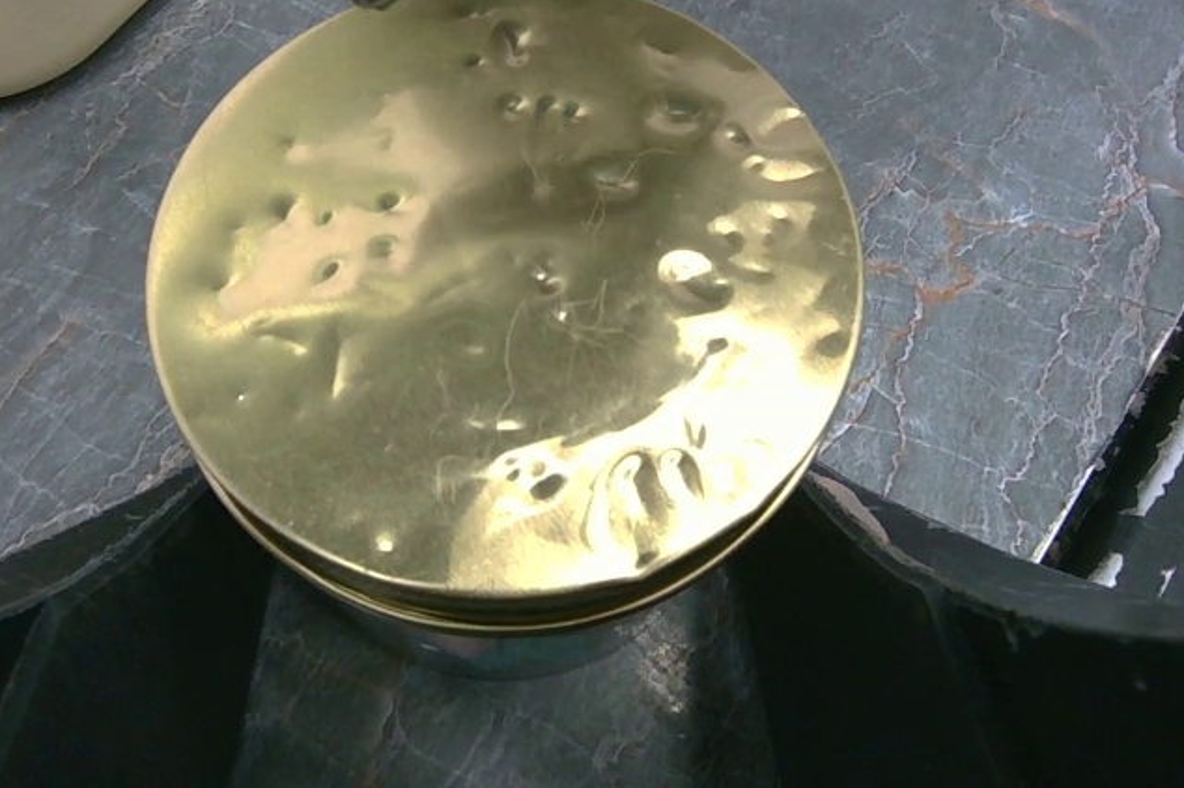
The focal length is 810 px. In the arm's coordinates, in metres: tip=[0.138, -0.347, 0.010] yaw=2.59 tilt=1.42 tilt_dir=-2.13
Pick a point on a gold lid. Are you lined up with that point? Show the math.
Gold lid: at (507, 254)
Going straight down, the gripper lands at: (506, 443)
Error right in the image ~ 0.001 m
Error up in the image ~ -0.007 m (measured parallel to the ground, though from here the point appears above the landing spot)
Image right, in the arm's axes = (cos(yaw), sin(yaw)) = (cos(2.59), sin(2.59)) = (-0.852, 0.524)
Image up, in the arm's axes = (-sin(yaw), cos(yaw)) = (-0.524, -0.852)
Move = error right * image right + error up * image up = 0.001 * (-0.852, 0.524) + (-0.007) * (-0.524, -0.852) = (0.003, 0.006) m
Target = tip + move = (0.138, -0.347) + (0.003, 0.006) = (0.141, -0.341) m
Distance to move = sqrt(0.003**2 + 0.006**2) = 0.007 m
Lined up (within 0.02 m)? 0.007 < 0.02, so yes
